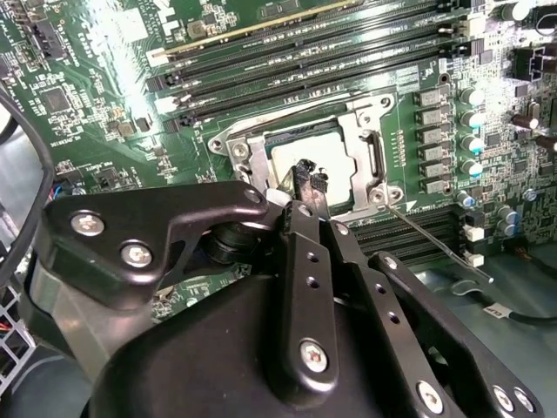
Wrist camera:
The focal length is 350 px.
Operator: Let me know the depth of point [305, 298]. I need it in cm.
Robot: 7.7 cm
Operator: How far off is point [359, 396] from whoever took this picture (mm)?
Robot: 68 mm
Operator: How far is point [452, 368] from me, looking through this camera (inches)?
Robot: 3.6 in
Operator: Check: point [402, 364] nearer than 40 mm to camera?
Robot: no
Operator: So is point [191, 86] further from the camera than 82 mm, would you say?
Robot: yes
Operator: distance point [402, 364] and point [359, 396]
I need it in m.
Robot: 0.011 m
